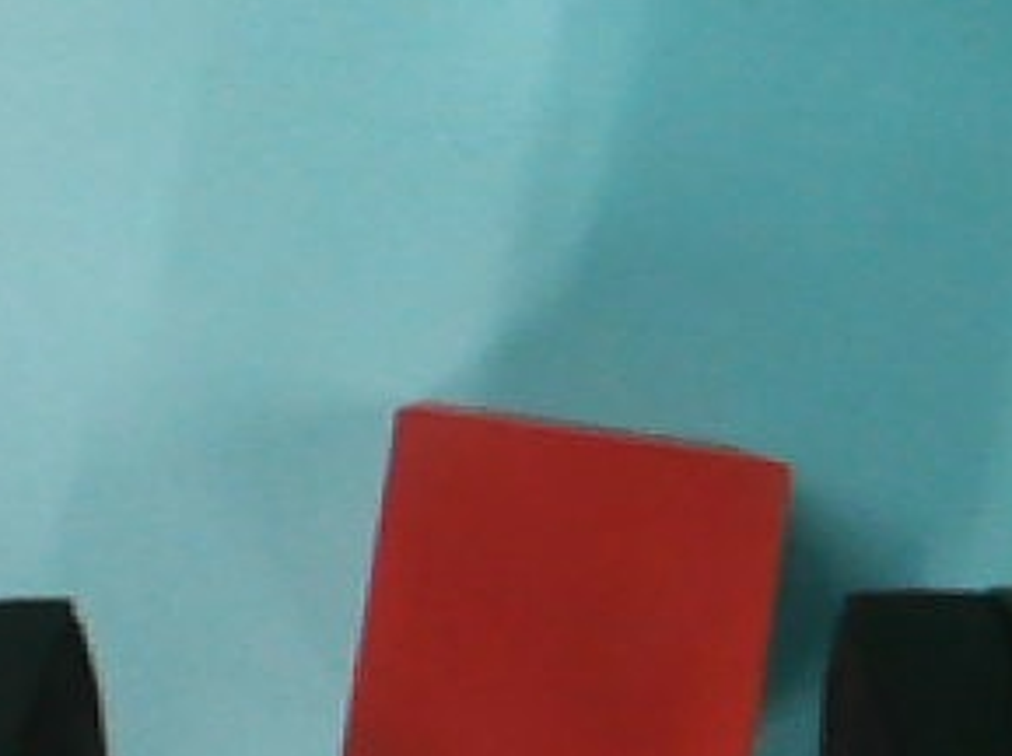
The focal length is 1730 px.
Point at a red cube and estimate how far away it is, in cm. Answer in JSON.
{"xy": [565, 635], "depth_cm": 15.8}
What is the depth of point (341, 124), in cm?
19.8
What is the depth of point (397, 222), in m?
0.20
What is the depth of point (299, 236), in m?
0.20
